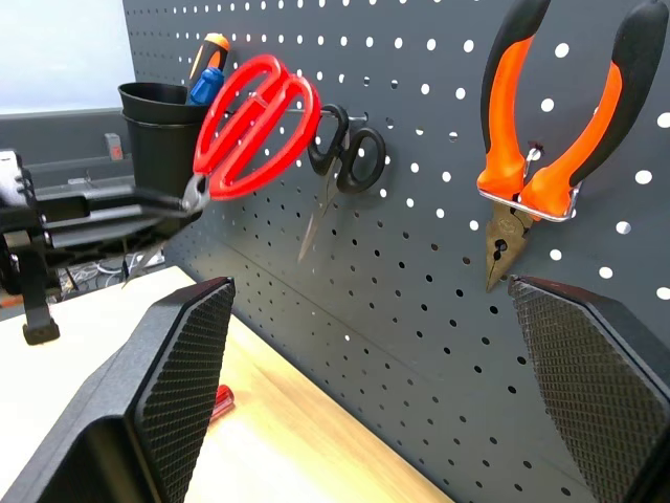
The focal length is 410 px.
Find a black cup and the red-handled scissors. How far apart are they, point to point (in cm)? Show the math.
Black cup: pixel (163, 125), depth ≈ 34.2 cm
Red-handled scissors: pixel (222, 156), depth ≈ 23.7 cm
Difference in the image plane ≈ 9.2 cm
Depth difference = 34.2 - 23.7 = 10.5 cm
Total distance = √(difference in the image plane² + depth difference²) = √(9.2² + 10.5²) = 14.0 cm
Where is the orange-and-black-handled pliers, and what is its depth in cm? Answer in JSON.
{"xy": [545, 198], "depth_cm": 18.6}
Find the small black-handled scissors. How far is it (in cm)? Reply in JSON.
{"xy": [342, 149], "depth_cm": 28.6}
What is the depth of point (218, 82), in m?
0.352
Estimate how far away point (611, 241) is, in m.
0.187
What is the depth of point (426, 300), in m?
0.280
